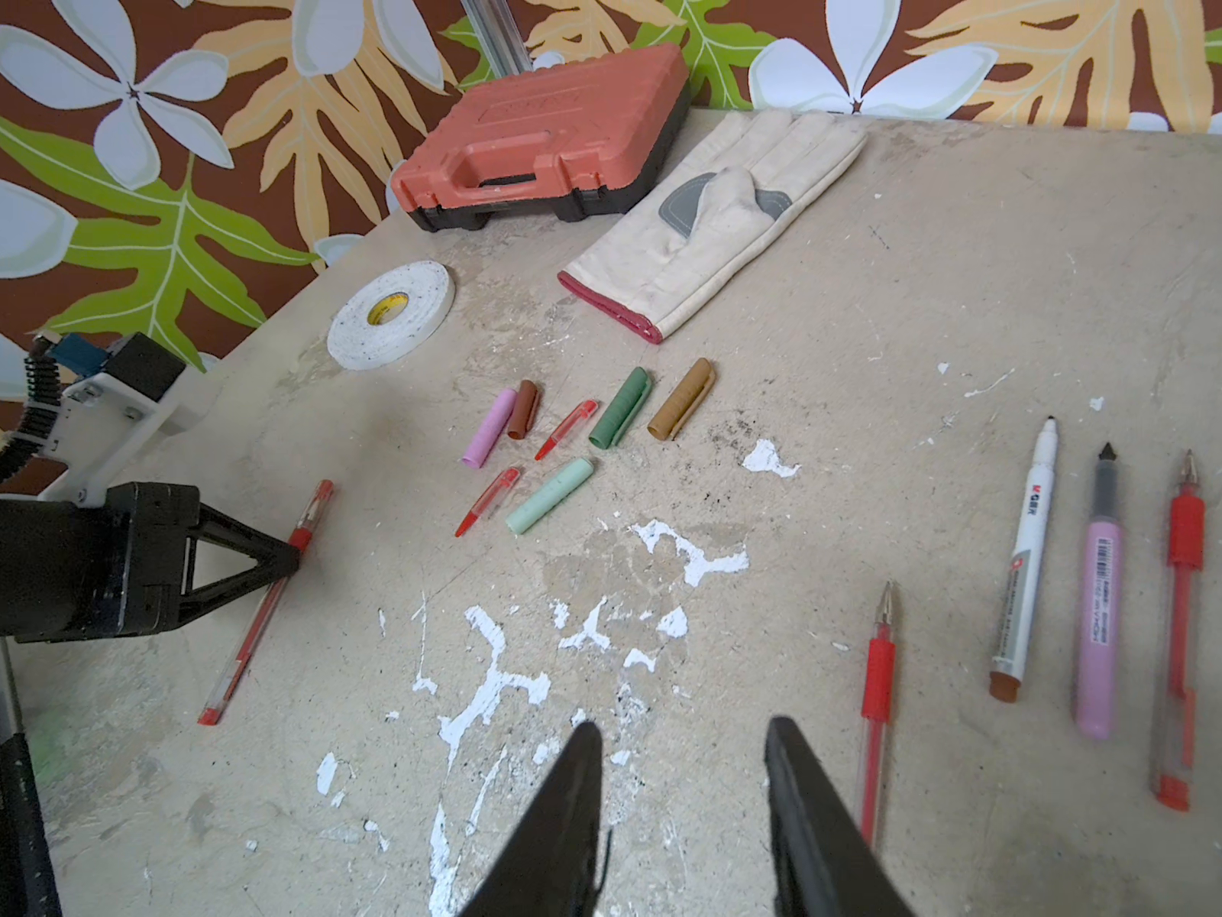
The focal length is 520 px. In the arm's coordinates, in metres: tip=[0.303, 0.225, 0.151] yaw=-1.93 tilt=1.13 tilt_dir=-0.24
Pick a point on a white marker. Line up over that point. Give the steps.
White marker: at (1025, 556)
Where the gripper would land: (769, 820)
Offset right in the picture ≈ 0.117 m
Offset up in the picture ≈ 0.084 m
Picture right, in the arm's axes = (cos(yaw), sin(yaw)) = (cos(-1.93), sin(-1.93)) = (-0.352, -0.936)
Picture up, in the arm's axes = (-sin(yaw), cos(yaw)) = (0.936, -0.352)
Move = offset right · picture right + offset up · picture up = 0.117 · (-0.352, -0.936) + 0.084 · (0.936, -0.352) = (0.037, -0.139) m
New position = tip + move = (0.303, 0.225) + (0.037, -0.139) = (0.340, 0.086) m
Length of the move = √(0.037² + (-0.139)²) = 0.144 m
Lined up before moving (within 0.02 m)? 0.144 ≥ 0.02, so no
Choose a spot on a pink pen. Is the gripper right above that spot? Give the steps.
Pink pen: at (1097, 604)
Where the gripper would land: (769, 820)
Offset right in the picture ≈ 0.135 m
Offset up in the picture ≈ 0.062 m
Picture right, in the arm's axes = (cos(yaw), sin(yaw)) = (cos(-1.93), sin(-1.93)) = (-0.352, -0.936)
Picture up, in the arm's axes = (-sin(yaw), cos(yaw)) = (0.936, -0.352)
Move = offset right · picture right + offset up · picture up = 0.135 · (-0.352, -0.936) + 0.062 · (0.936, -0.352) = (0.011, -0.148) m
New position = tip + move = (0.303, 0.225) + (0.011, -0.148) = (0.314, 0.077) m
Length of the move = √(0.011² + (-0.148)²) = 0.148 m
Lined up (within 0.02 m)? 0.148 ≥ 0.02, so no
